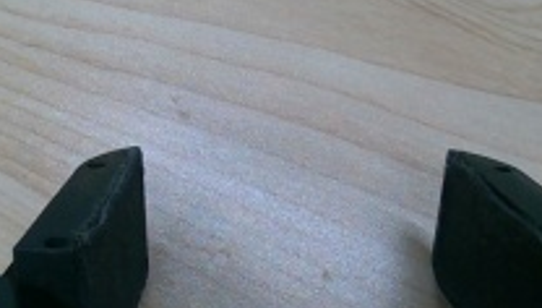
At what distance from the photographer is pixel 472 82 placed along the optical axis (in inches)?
5.17

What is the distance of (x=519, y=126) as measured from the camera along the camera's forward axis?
0.126 metres

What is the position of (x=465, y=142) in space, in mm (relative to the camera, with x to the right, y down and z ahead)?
(41, -2, 123)

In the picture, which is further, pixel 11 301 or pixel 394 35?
pixel 394 35

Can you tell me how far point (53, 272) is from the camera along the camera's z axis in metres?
0.063

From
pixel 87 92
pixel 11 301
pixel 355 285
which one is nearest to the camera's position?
pixel 11 301

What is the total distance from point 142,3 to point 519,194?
0.100 metres

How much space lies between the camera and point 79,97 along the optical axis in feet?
0.409

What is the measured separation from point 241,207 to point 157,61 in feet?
0.138

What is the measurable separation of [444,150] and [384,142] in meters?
0.013

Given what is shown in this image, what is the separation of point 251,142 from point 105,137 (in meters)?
0.031

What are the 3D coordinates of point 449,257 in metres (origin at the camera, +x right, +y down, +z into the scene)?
(0.030, 0.017, 0.095)

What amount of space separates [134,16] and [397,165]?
72mm

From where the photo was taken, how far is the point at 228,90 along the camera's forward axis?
0.127 m

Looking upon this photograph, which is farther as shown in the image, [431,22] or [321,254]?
[431,22]

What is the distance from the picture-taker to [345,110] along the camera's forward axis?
0.412 feet

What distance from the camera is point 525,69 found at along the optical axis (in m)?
0.134

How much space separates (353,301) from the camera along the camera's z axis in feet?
0.339

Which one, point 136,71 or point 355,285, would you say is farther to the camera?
point 136,71

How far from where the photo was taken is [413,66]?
133 millimetres

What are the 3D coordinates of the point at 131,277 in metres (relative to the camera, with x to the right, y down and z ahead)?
(-0.022, 0.019, 0.087)

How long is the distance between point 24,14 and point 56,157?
0.142 ft

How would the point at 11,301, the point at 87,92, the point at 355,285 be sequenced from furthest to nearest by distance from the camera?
the point at 87,92 → the point at 355,285 → the point at 11,301
